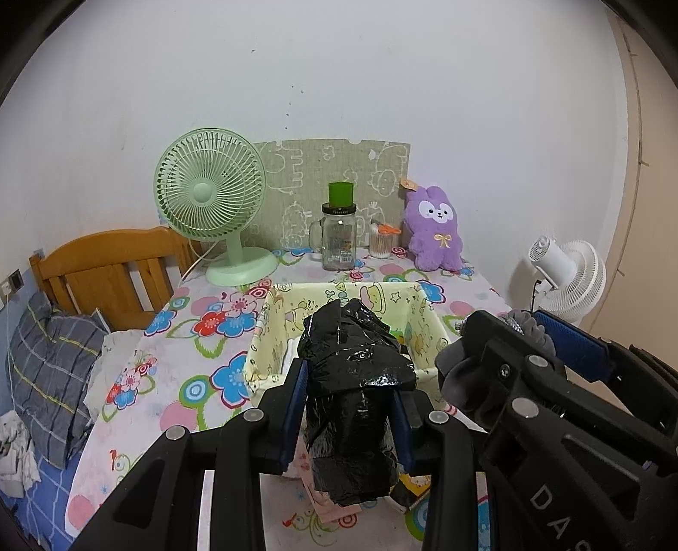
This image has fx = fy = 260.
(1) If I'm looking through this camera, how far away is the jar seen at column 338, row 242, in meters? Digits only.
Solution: 0.541
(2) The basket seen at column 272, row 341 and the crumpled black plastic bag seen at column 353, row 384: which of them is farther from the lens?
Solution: basket
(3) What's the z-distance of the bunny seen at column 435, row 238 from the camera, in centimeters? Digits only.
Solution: 56.6
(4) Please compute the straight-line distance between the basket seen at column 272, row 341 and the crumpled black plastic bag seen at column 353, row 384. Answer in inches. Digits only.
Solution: 8.1
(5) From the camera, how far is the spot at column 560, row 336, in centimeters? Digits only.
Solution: 9.1
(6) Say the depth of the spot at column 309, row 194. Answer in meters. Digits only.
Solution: 0.638
